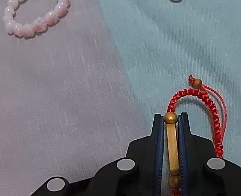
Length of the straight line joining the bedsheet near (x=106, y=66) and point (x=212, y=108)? 0.076 metres
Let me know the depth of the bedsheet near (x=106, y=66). 0.155 metres
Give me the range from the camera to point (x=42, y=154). 0.136 metres
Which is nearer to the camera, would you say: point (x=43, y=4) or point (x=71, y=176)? point (x=71, y=176)
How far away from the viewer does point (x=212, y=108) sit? 0.128 metres
